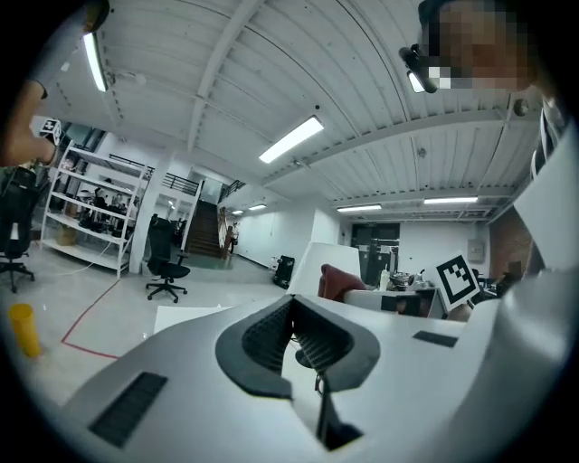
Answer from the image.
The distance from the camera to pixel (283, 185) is 3.77 meters.
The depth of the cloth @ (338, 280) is 0.19 meters.
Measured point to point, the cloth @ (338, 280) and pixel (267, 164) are 3.21 meters apart.
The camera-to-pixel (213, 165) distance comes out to 2.81 meters.
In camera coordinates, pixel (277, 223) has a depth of 4.78 meters.
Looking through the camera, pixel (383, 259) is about 4.07 meters away.
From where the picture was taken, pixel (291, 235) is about 4.13 meters away.
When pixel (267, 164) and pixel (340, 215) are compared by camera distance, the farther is pixel (340, 215).
